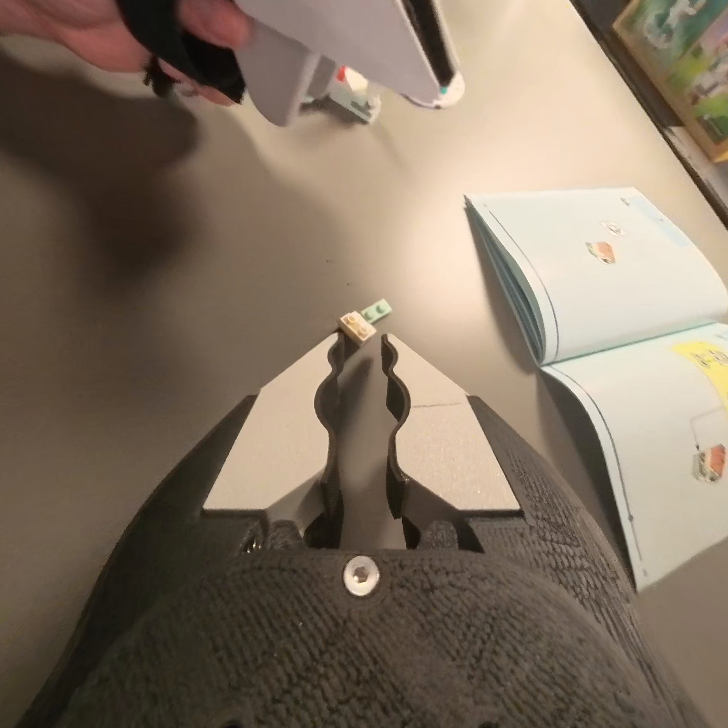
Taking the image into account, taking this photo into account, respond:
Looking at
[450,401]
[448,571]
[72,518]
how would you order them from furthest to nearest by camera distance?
[72,518] > [450,401] > [448,571]

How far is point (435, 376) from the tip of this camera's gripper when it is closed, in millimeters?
58

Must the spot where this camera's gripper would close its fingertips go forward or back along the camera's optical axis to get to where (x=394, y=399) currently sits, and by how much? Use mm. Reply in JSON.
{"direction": "back", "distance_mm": 45}

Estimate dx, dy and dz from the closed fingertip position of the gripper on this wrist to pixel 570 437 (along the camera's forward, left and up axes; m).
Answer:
(0.018, -0.116, -0.055)

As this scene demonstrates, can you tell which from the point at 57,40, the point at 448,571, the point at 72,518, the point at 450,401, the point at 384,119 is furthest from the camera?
the point at 384,119

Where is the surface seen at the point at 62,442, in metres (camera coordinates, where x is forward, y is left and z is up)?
(0.119, 0.117, -0.031)

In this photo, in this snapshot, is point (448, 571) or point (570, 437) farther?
point (570, 437)

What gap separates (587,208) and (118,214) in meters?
0.30

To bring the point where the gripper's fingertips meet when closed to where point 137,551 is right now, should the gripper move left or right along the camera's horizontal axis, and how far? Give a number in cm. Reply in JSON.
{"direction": "left", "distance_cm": 4.2}

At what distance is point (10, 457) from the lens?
114mm

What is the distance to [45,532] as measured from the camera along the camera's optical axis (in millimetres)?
110

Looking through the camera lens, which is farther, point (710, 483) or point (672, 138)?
point (672, 138)

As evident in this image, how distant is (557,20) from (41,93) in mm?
463

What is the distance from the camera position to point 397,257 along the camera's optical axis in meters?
0.18

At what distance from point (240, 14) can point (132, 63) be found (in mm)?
90

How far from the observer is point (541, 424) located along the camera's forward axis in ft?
0.56

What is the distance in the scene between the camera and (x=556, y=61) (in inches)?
11.66

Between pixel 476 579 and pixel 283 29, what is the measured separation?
144 millimetres

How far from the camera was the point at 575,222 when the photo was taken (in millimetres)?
215

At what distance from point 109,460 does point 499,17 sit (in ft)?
1.56

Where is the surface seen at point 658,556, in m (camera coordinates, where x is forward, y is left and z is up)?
(0.158, -0.153, -0.100)

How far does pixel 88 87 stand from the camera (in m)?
0.17

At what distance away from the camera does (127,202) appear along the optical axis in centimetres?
15.4

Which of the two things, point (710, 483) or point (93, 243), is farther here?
point (710, 483)

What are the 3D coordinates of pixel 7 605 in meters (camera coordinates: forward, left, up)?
(0.102, 0.119, -0.081)

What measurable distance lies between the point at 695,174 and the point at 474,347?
32.3 centimetres

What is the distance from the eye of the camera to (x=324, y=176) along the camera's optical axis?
0.19 meters
